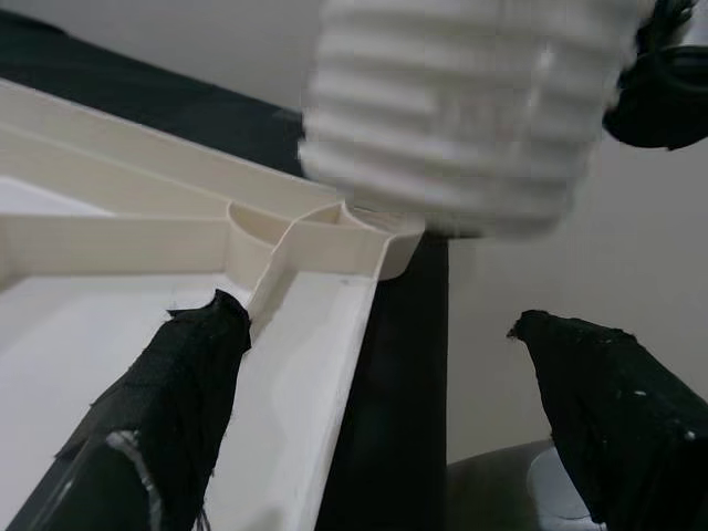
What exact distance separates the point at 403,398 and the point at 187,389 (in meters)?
0.151

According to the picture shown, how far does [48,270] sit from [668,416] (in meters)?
0.248

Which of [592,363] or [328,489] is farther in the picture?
[328,489]

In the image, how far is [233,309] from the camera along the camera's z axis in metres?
0.097

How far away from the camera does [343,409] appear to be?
0.594ft

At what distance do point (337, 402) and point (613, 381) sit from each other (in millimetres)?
127

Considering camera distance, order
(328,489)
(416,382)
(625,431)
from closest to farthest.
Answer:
(625,431), (328,489), (416,382)

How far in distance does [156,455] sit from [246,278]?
0.610 feet

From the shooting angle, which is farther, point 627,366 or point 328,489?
point 328,489

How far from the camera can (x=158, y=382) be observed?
6.5 cm

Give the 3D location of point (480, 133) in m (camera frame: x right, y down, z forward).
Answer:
(0.030, -0.032, 0.107)

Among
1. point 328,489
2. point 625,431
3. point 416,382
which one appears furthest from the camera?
point 416,382

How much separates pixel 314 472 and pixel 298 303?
0.097 meters

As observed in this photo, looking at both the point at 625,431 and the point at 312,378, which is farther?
the point at 312,378

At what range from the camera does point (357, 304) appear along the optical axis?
0.245 meters

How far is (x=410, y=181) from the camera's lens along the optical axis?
4.47 inches

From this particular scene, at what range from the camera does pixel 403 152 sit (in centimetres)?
11.2

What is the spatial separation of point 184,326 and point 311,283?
0.560ft

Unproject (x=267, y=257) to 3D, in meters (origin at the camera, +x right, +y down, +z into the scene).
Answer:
(-0.046, -0.005, 0.236)

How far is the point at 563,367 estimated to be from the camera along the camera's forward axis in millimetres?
86

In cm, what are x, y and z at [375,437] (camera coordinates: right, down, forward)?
(0.9, 7.1, 18.5)

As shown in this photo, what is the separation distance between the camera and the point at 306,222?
250 millimetres

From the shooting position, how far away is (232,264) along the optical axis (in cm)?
24.6
